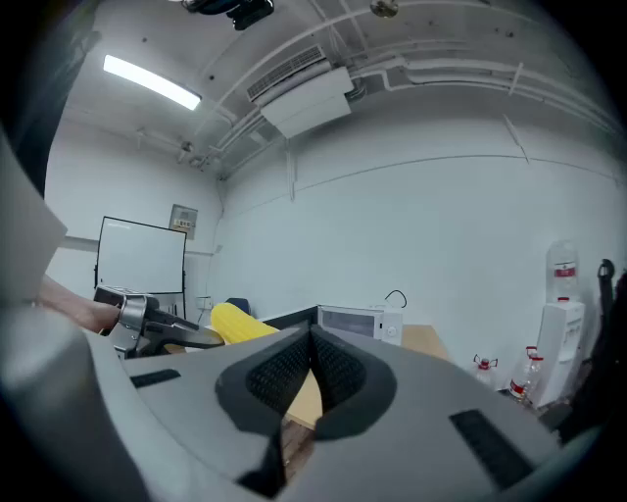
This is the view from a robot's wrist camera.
shallower of the spot at pixel [388, 195] and the spot at pixel [287, 294] = The spot at pixel [388, 195].
dist the spot at pixel [183, 238] to the spot at pixel [295, 194] = 1.65 meters.
farther from viewpoint the spot at pixel [202, 169] vs the spot at pixel [175, 254] = The spot at pixel [202, 169].
